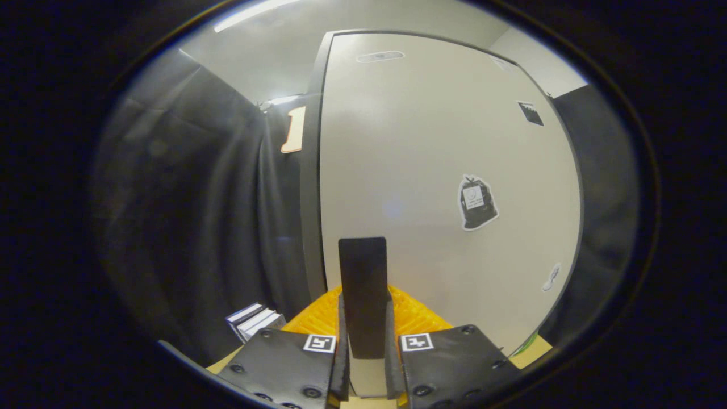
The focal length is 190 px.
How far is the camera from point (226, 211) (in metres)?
0.586

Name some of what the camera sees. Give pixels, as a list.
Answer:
- pale ceiling [272,50]

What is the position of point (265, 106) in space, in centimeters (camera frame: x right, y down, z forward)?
(-56.0, -65.7, 73.9)

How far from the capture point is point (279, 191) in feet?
2.456

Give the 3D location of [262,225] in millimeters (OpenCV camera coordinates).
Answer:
(-482, 69, 746)

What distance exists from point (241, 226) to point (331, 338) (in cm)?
81.5

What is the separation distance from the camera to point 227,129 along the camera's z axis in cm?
49.7

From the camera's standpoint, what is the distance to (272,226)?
2.490 ft

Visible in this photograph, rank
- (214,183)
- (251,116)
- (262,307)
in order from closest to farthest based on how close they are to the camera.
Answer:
(262,307)
(214,183)
(251,116)

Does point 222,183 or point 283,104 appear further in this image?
point 283,104

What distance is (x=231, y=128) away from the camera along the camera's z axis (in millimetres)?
518

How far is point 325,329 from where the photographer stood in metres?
0.073

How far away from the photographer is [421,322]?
7.7cm

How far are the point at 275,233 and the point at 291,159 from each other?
1.258ft

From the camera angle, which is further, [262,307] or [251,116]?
[251,116]

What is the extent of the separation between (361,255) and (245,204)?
79.6 centimetres

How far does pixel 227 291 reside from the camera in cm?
51.5

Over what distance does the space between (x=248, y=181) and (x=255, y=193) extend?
0.076 meters
